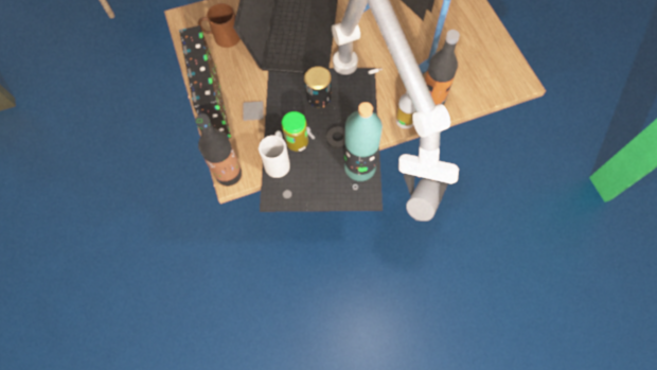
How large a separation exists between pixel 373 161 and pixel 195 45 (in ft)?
1.879

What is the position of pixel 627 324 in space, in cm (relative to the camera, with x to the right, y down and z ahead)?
(124.2, 57.9, 204.6)

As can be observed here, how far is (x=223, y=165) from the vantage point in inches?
49.51

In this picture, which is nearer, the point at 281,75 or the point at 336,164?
the point at 336,164

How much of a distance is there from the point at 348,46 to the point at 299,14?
283 mm

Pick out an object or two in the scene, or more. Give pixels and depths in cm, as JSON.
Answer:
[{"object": "mug", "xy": [424, 199], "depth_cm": 118.8}, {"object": "bottle", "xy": [218, 153], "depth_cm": 120.1}, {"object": "jar", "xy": [295, 130], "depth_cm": 130.7}, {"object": "laptop", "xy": [283, 23], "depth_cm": 157.7}]

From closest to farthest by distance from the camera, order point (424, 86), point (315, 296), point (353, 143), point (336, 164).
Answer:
point (424, 86)
point (353, 143)
point (336, 164)
point (315, 296)

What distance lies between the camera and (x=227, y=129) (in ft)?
4.555

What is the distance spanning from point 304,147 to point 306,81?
0.618ft

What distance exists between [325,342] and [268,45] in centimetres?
120.9

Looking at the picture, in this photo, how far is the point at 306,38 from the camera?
1.553 m

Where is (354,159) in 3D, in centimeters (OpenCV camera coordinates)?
(6.7, -6.6, 125.9)

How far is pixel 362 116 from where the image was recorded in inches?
43.63

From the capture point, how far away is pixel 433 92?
4.487 ft

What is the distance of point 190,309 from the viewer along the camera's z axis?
6.919 feet

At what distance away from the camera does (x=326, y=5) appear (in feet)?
5.264

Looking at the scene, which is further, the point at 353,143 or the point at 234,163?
the point at 234,163

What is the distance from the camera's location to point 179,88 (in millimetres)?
2539
